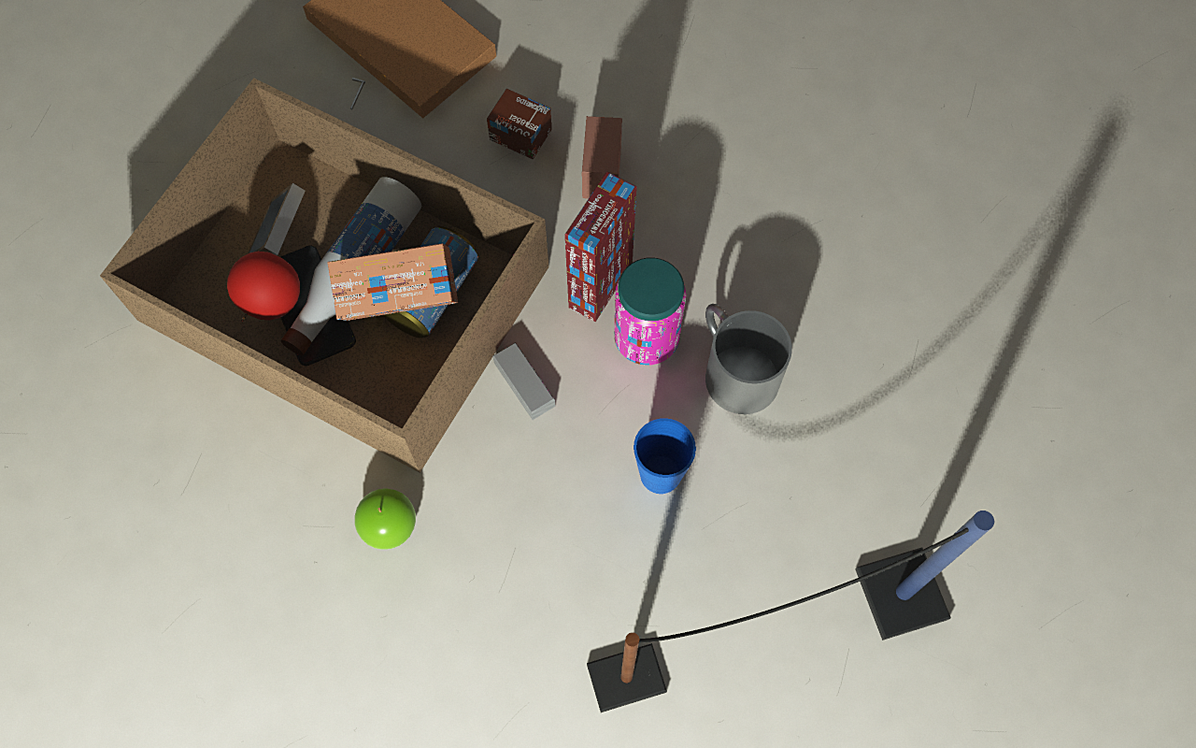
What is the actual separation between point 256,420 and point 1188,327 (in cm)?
111.4

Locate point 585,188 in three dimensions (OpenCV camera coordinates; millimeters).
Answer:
(-16, -229, 1508)

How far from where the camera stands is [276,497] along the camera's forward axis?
4.549 feet

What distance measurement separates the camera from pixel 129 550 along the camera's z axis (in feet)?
4.474

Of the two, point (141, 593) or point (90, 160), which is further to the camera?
point (90, 160)

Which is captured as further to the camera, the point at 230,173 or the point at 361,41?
the point at 361,41

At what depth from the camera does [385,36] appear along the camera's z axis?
62.61 inches

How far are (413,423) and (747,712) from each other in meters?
0.471

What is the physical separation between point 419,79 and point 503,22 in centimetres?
15.4

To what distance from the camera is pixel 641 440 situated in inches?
52.46

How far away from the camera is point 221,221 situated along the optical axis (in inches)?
59.71

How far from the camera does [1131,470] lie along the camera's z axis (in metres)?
1.398

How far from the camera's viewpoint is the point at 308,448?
1409mm

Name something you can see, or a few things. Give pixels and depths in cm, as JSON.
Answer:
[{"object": "box", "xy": [600, 245], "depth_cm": 130.6}]

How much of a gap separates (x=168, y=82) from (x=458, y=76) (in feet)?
1.257

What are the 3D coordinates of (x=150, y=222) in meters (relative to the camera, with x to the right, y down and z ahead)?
(-0.508, -0.172, 1.386)

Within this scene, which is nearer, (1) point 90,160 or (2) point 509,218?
(2) point 509,218

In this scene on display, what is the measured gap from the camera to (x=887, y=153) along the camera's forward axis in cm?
155.6
